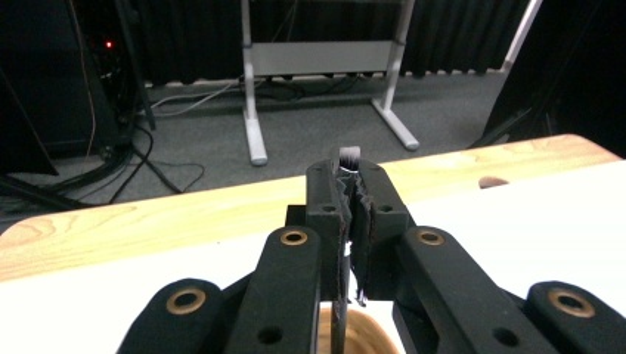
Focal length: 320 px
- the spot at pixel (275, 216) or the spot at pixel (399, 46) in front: the spot at pixel (275, 216)
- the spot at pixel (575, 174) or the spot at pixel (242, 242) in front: the spot at pixel (242, 242)
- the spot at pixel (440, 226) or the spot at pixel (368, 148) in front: the spot at pixel (440, 226)
